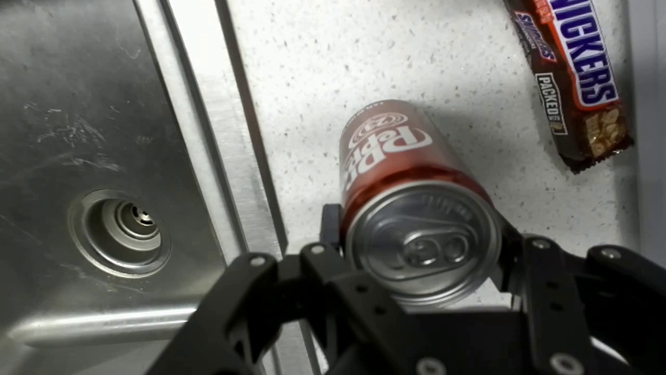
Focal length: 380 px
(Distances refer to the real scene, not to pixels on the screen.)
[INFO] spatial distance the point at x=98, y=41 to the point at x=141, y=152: 108 mm
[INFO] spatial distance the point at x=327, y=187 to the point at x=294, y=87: 67 mm
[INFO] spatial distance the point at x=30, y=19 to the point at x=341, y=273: 396 mm
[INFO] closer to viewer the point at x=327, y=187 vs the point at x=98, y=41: the point at x=327, y=187
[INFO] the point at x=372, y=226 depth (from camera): 135 mm
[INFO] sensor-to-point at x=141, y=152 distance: 387 mm
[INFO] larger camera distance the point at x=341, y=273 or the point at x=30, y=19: the point at x=30, y=19
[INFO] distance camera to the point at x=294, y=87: 222 mm
